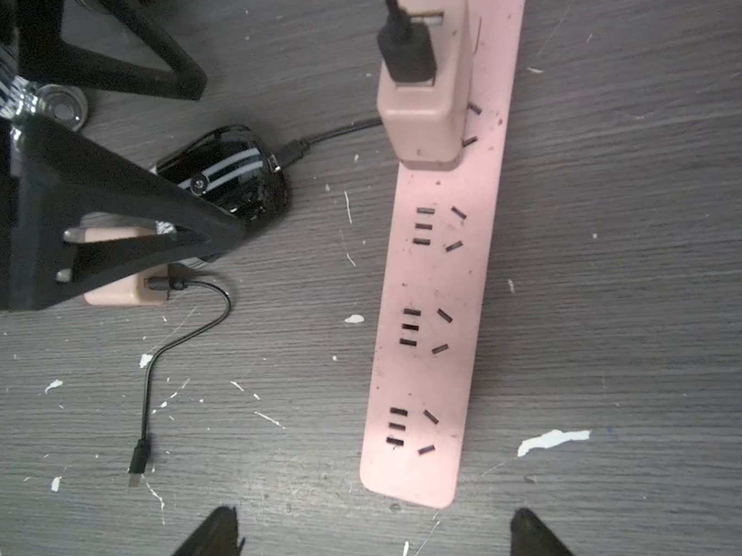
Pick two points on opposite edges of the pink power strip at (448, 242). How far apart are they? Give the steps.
Real size ~ 4.4 cm
Edges: (389, 234), (489, 248)
Apparent size = sqrt((489 - 389)**2 + (248 - 234)**2) = 101 px
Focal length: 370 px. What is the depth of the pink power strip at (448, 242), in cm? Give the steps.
Depth = focal length * real size / apparent size = 370 * 4.4 / 101 = 16.1 cm
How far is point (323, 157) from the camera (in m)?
0.204
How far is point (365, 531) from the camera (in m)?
0.198
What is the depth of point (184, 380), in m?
0.224
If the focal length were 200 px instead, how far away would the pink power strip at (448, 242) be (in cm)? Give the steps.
Depth = focal length * real size / apparent size = 200 * 4.4 / 101 = 8.7 cm
